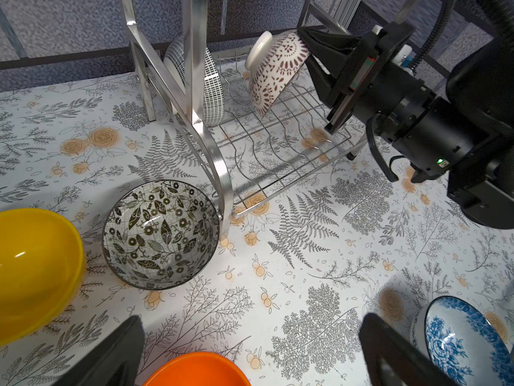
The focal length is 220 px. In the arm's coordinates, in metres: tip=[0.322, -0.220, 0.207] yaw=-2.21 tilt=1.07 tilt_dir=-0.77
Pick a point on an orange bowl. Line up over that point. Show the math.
Orange bowl: at (197, 375)
Spot straight below the gripper: (212, 344)
Gap right in the image: about -0.015 m
Gap up in the image: about -0.026 m
Image right, in the arm's axes = (cos(yaw), sin(yaw)) = (cos(-2.21), sin(-2.21)) = (-0.597, -0.803)
Image up, in the arm's axes = (-sin(yaw), cos(yaw)) = (0.803, -0.597)
Move = gap right * image right + gap up * image up = -0.015 * (-0.597, -0.803) + (-0.026) * (0.803, -0.597) = (-0.012, 0.028) m
Goal = tip + move = (0.322, -0.220) + (-0.012, 0.028) = (0.310, -0.192) m
Distance to move = sqrt((-0.012)^2 + 0.028^2) = 0.030 m
Lined up before moving (within 0.02 m)? 0.030 >= 0.02, so no
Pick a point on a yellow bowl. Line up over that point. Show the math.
Yellow bowl: at (4, 275)
Spot straight below the gripper: (212, 344)
Gap right in the image: about -0.212 m
Gap up in the image: about 0.053 m
Image right, in the arm's axes = (cos(yaw), sin(yaw)) = (cos(-2.21), sin(-2.21)) = (-0.597, -0.803)
Image up, in the arm's axes = (-sin(yaw), cos(yaw)) = (0.803, -0.597)
Move = gap right * image right + gap up * image up = -0.212 * (-0.597, -0.803) + 0.053 * (0.803, -0.597) = (0.169, 0.139) m
Goal = tip + move = (0.322, -0.220) + (0.169, 0.139) = (0.491, -0.081) m
Distance to move = sqrt(0.169^2 + 0.139^2) = 0.219 m
Lined up before moving (within 0.02 m)? 0.219 >= 0.02, so no
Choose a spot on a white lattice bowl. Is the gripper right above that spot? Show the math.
White lattice bowl: at (212, 89)
Spot straight below the gripper: (212, 344)
Gap right in the image: about -0.032 m
Gap up in the image: about 0.246 m
Image right, in the arm's axes = (cos(yaw), sin(yaw)) = (cos(-2.21), sin(-2.21)) = (-0.597, -0.803)
Image up, in the arm's axes = (-sin(yaw), cos(yaw)) = (0.803, -0.597)
Move = gap right * image right + gap up * image up = -0.032 * (-0.597, -0.803) + 0.246 * (0.803, -0.597) = (0.217, -0.121) m
Goal = tip + move = (0.322, -0.220) + (0.217, -0.121) = (0.539, -0.341) m
Distance to move = sqrt(0.217^2 + (-0.121)^2) = 0.248 m
Lined up (within 0.02 m)? 0.248 >= 0.02, so no
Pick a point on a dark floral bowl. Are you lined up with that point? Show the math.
Dark floral bowl: at (160, 234)
Spot straight below the gripper: (212, 344)
Gap right in the image: about -0.077 m
Gap up in the image: about 0.110 m
Image right, in the arm's axes = (cos(yaw), sin(yaw)) = (cos(-2.21), sin(-2.21)) = (-0.597, -0.803)
Image up, in the arm's axes = (-sin(yaw), cos(yaw)) = (0.803, -0.597)
Move = gap right * image right + gap up * image up = -0.077 * (-0.597, -0.803) + 0.110 * (0.803, -0.597) = (0.134, -0.004) m
Goal = tip + move = (0.322, -0.220) + (0.134, -0.004) = (0.456, -0.224) m
Distance to move = sqrt(0.134^2 + (-0.004)^2) = 0.134 m
Lined up (within 0.02 m)? 0.134 >= 0.02, so no
